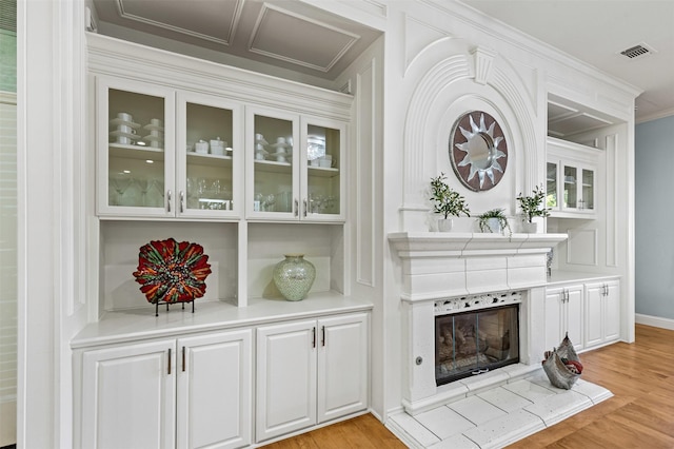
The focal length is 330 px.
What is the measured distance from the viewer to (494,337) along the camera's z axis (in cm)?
294

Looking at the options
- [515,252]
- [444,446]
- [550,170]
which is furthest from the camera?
[550,170]

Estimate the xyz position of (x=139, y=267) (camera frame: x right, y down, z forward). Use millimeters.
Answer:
(-1201, 259, 2010)

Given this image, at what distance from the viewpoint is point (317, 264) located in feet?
9.62

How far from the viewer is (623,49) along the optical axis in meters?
3.19

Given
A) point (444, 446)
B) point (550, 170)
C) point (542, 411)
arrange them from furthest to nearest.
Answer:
point (550, 170) > point (542, 411) > point (444, 446)

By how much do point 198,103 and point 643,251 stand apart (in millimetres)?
6145

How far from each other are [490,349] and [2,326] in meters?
3.38

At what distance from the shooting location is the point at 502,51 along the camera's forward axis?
3.00m

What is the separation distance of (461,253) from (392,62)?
4.98 feet

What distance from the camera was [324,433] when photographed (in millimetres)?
2205

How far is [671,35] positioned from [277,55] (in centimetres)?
350

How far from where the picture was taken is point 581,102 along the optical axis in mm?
3600

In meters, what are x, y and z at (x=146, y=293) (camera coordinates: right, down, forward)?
(-1.15, 0.42, 2.00)

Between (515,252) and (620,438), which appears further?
(515,252)

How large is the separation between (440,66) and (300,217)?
1.63 metres

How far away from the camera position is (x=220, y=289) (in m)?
2.59

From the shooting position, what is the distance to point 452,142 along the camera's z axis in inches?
107

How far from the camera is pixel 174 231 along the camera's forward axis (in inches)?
96.6

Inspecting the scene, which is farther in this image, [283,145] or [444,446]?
[283,145]

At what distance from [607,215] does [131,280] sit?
5328 millimetres

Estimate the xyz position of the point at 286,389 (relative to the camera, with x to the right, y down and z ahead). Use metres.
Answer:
(-0.33, 1.08, 2.16)
